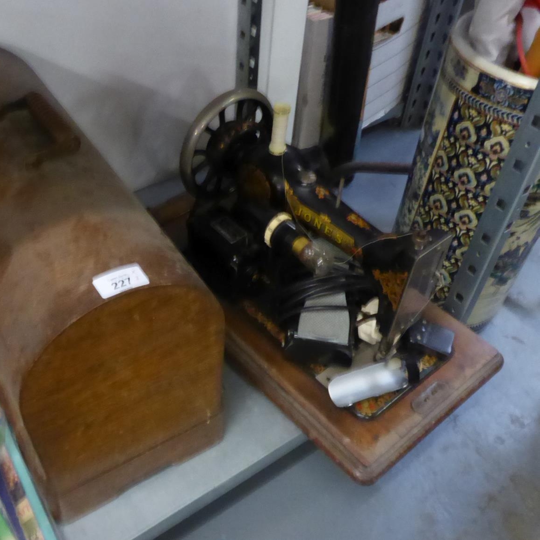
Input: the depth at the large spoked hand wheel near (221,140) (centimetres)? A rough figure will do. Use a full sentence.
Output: Seen from the camera, the large spoked hand wheel near (221,140) lies at a depth of 89 cm.
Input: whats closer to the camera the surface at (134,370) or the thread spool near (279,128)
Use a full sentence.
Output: Depth-wise, of the surface at (134,370) and the thread spool near (279,128), the nearer is the surface at (134,370).
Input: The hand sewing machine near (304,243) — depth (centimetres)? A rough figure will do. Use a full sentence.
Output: The hand sewing machine near (304,243) lies at roughly 79 cm from the camera.
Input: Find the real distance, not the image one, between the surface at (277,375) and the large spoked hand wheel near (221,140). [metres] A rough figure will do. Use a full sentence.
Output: The vector from the surface at (277,375) to the large spoked hand wheel near (221,140) has a length of 0.27 m.
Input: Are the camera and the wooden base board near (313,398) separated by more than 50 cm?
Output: Yes.
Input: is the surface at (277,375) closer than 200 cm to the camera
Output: Yes.
